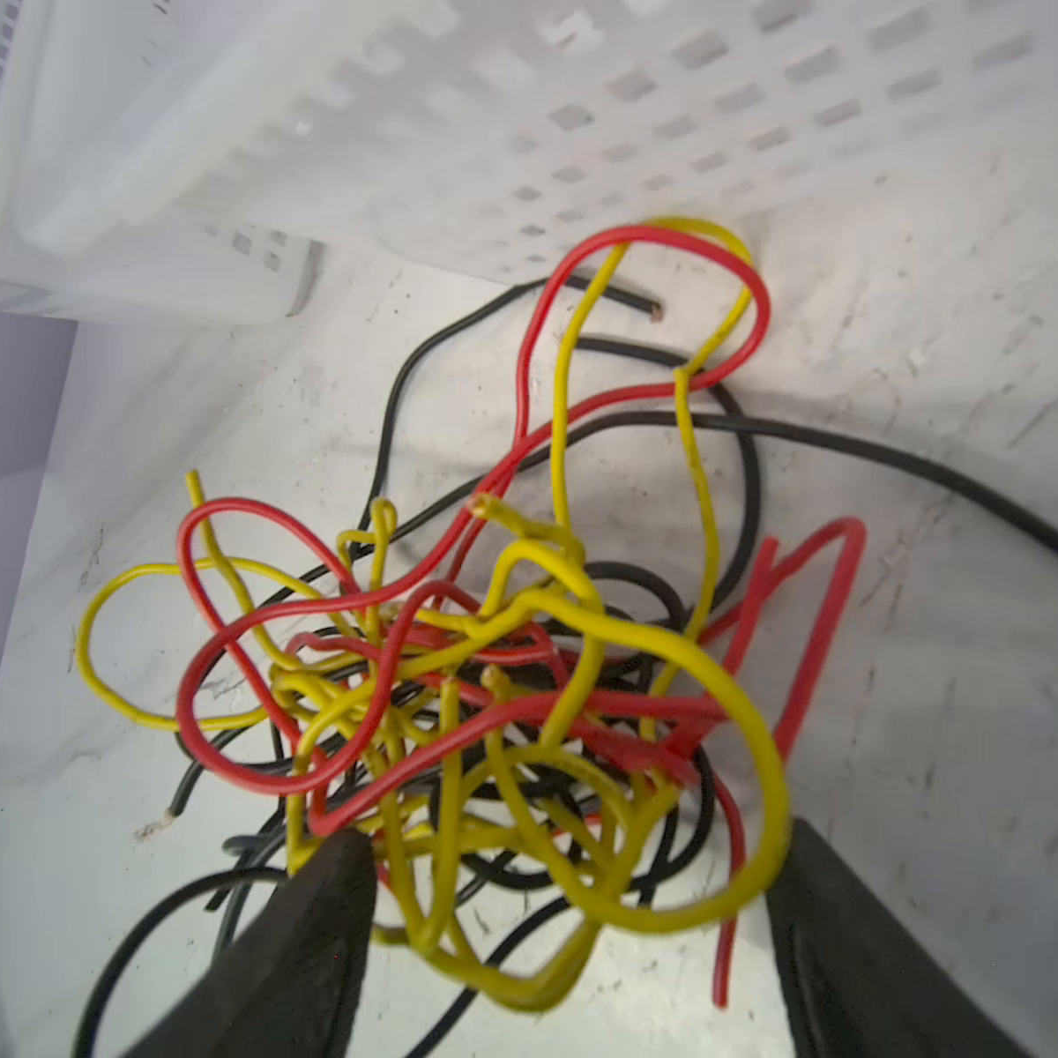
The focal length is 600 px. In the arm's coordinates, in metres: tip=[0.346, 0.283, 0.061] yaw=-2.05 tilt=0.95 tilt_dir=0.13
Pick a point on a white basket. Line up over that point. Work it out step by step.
White basket: pixel (477, 130)
Going straight down, the gripper lands at: (670, 812)
Offset right in the image ≈ 0.011 m, after correcting for the viewing angle (in raw pixels, the point is left of the landing spot)
Offset up in the image ≈ 0.097 m
Image right, in the arm's axes = (cos(yaw), sin(yaw)) = (cos(-2.05), sin(-2.05)) = (-0.461, -0.887)
Image up, in the arm's axes = (-sin(yaw), cos(yaw)) = (0.887, -0.461)
Move = offset right × image right + offset up × image up = 0.011 × (-0.461, -0.887) + 0.097 × (0.887, -0.461) = (0.081, -0.054) m
Goal = tip + move = (0.346, 0.283) + (0.081, -0.054) = (0.427, 0.229) m
Length of the move = √(0.081² + (-0.054)²) = 0.097 m
Lined up to begin with (within 0.02 m)? 0.097 ≥ 0.02, so no
